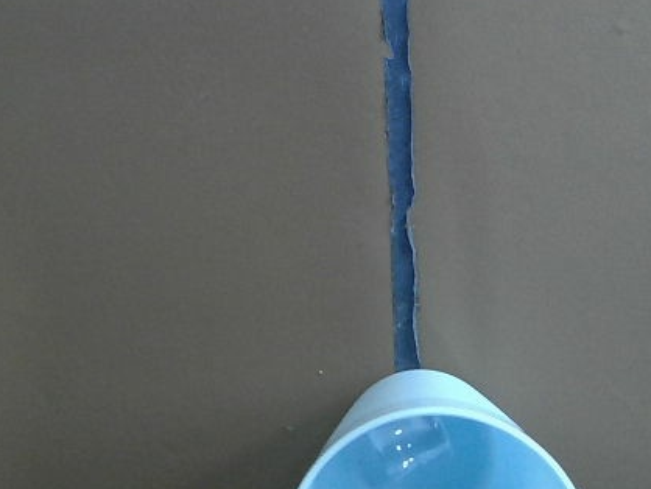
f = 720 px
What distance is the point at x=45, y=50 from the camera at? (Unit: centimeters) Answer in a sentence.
The point at x=45, y=50 has a depth from the camera of 26.4 cm.
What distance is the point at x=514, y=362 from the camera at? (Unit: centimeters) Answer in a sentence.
The point at x=514, y=362 has a depth from the camera of 25.7 cm.
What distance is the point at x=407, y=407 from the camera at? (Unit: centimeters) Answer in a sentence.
The point at x=407, y=407 has a depth from the camera of 19.7 cm.
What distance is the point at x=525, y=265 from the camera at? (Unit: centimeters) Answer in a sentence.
The point at x=525, y=265 has a depth from the camera of 25.4 cm.
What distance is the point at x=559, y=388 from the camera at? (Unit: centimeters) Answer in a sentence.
The point at x=559, y=388 has a depth from the camera of 25.6 cm.
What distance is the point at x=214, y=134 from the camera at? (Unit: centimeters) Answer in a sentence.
The point at x=214, y=134 has a depth from the camera of 26.1 cm.
